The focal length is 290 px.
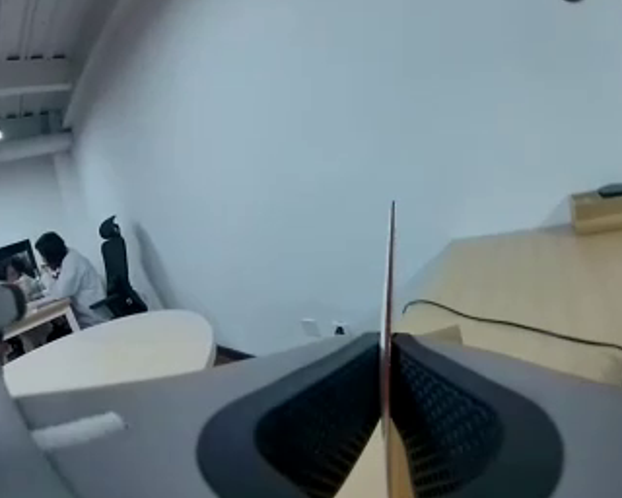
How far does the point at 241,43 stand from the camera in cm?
105.3

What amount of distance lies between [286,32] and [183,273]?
1694 mm

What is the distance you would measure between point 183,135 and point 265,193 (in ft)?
2.158

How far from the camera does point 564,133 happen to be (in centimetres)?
52.5

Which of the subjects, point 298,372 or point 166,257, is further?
point 166,257

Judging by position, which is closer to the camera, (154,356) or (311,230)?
(154,356)

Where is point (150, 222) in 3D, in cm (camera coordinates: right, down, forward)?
(-119.4, -15.8, 216.8)

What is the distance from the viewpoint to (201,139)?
1.426 m

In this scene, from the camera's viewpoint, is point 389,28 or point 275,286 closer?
point 389,28

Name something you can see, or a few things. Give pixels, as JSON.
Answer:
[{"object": "card stand", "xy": [387, 271]}]

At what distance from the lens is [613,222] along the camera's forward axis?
18.03 inches

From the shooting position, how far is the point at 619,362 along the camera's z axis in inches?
8.81

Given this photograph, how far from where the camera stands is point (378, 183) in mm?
928

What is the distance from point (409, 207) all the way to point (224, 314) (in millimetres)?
1460

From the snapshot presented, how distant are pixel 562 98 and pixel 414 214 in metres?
0.563

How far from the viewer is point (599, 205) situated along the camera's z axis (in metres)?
0.475

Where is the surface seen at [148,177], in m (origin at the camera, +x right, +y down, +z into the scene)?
(-1.121, -0.437, 1.945)

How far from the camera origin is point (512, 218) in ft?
2.314
